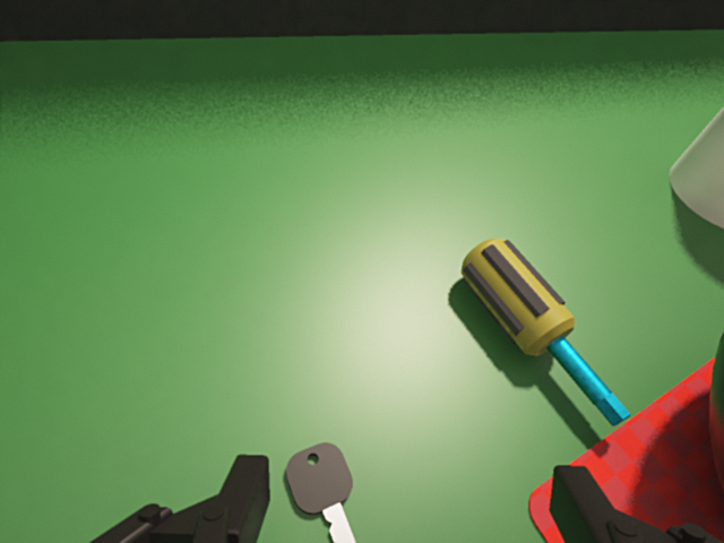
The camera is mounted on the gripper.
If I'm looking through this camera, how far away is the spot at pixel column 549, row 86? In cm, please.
36 cm or so.
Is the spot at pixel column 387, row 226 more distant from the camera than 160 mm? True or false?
true
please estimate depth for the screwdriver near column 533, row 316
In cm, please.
Somewhere near 20 cm.
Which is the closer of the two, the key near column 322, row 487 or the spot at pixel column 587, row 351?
Pretty sure it's the key near column 322, row 487.
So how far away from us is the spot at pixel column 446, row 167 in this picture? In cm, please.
The spot at pixel column 446, row 167 sits about 28 cm away.
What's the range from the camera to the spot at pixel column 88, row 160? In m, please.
It's about 0.24 m away.
